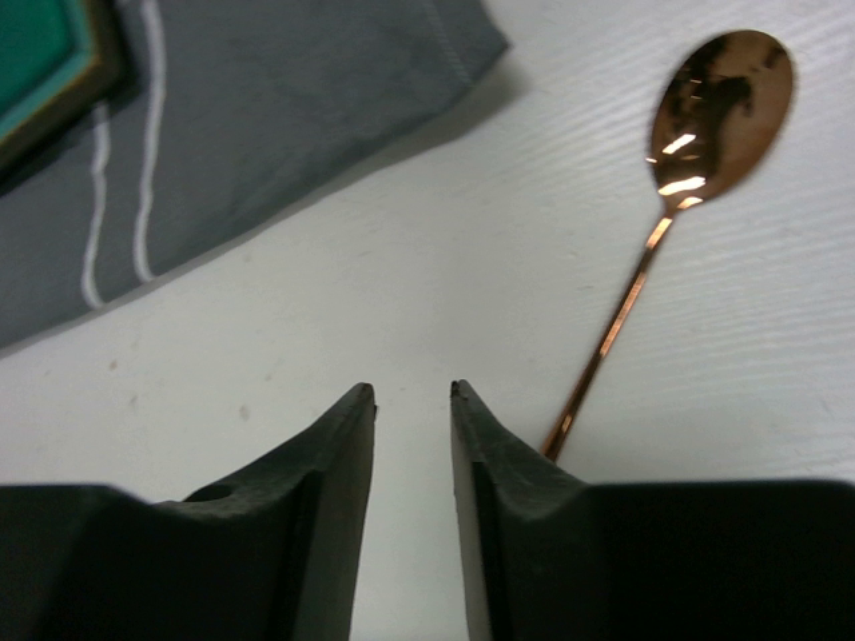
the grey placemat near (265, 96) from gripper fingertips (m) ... 0.176
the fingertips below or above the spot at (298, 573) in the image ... above
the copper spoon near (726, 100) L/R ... right
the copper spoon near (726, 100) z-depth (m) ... 0.180
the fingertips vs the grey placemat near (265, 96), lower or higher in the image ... lower
